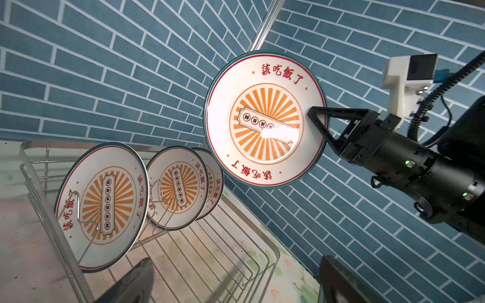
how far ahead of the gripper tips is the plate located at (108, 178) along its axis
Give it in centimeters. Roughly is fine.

18

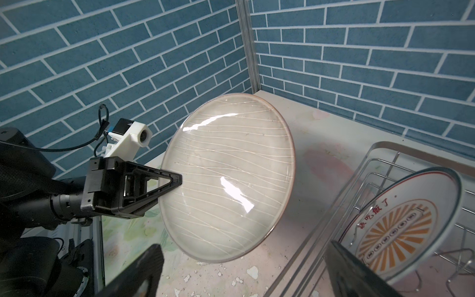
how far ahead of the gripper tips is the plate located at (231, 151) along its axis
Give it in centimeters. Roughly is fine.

14

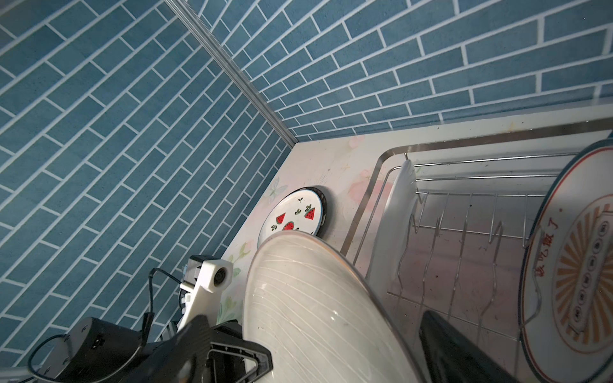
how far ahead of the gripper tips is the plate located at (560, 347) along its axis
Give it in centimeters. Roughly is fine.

4

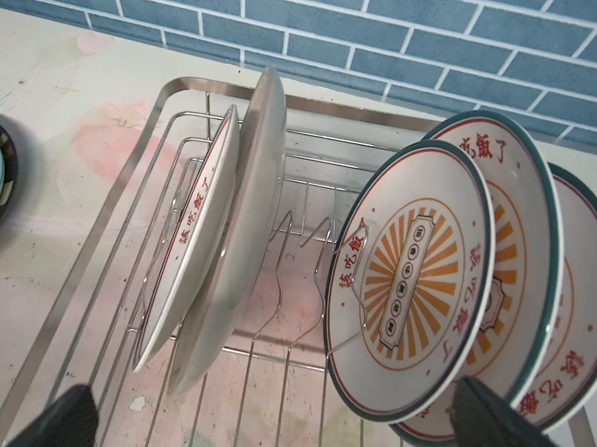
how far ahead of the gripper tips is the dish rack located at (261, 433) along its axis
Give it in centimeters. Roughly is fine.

11

